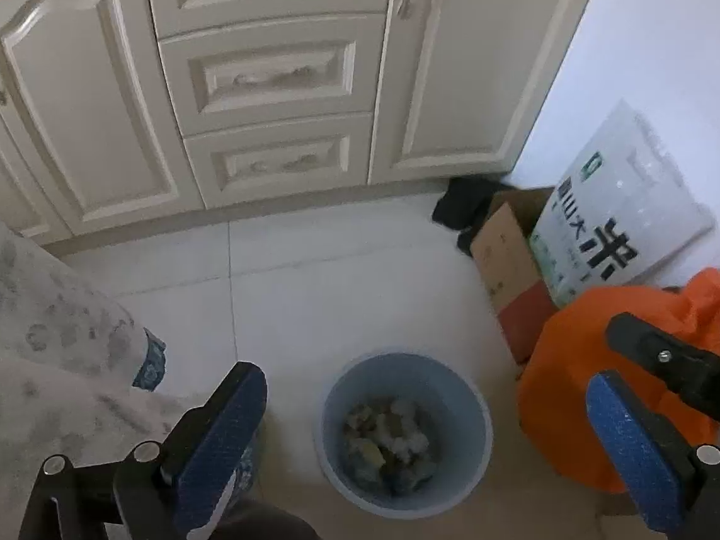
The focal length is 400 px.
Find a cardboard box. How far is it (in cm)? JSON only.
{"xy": [509, 271], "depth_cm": 83.5}
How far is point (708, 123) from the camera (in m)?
0.477
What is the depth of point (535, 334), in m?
0.777
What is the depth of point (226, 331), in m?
0.791
